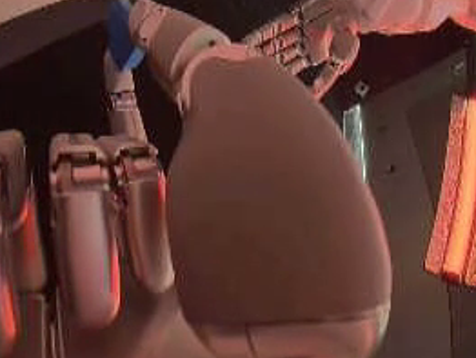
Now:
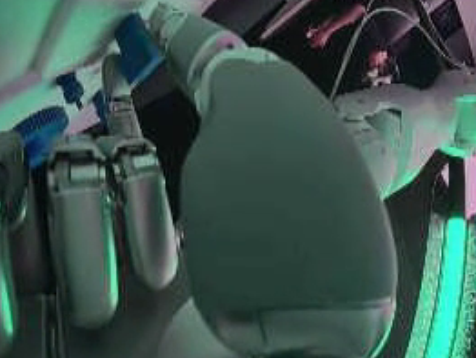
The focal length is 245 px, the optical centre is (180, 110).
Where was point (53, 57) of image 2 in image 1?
out of view
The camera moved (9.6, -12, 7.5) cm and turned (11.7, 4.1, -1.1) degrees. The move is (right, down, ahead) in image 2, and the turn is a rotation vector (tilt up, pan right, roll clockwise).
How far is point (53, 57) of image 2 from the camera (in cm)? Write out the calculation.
Same point in image 1: out of view, so can't triangulate
Estimated depth ~ 10.9 cm
